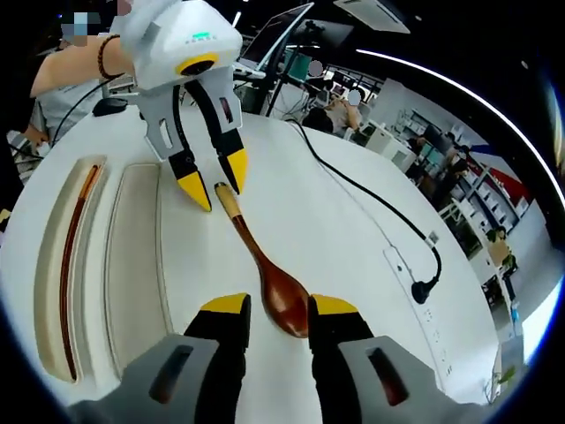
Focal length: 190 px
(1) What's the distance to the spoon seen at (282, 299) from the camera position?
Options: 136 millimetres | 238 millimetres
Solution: 136 millimetres
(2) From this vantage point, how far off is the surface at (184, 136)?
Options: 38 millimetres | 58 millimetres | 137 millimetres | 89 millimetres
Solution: 137 millimetres
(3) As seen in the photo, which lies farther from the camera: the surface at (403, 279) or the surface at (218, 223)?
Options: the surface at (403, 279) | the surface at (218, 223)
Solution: the surface at (403, 279)
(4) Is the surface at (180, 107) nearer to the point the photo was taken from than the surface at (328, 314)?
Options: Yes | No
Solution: No
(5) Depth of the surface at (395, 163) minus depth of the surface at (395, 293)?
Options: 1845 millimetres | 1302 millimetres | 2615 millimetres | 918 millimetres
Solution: 2615 millimetres
